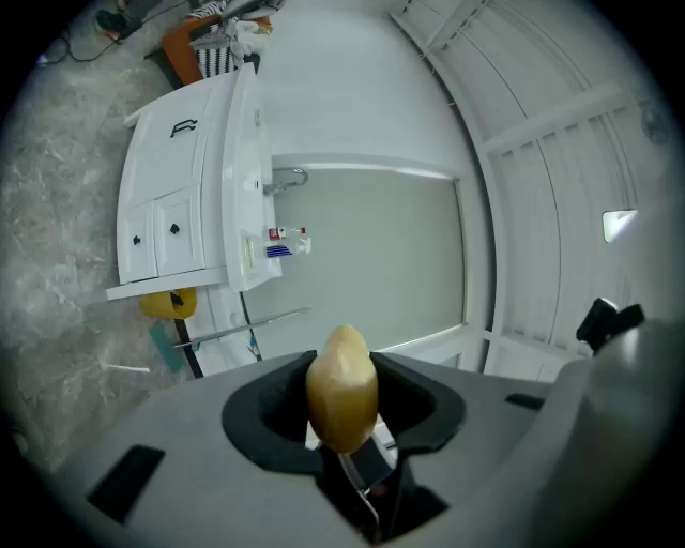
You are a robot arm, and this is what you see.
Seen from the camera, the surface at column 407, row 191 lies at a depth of 1.28 m.
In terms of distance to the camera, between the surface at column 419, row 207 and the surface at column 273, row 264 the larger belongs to the surface at column 419, row 207.
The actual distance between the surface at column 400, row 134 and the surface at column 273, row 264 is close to 1.41 m.
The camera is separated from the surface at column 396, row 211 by 1.26 m.
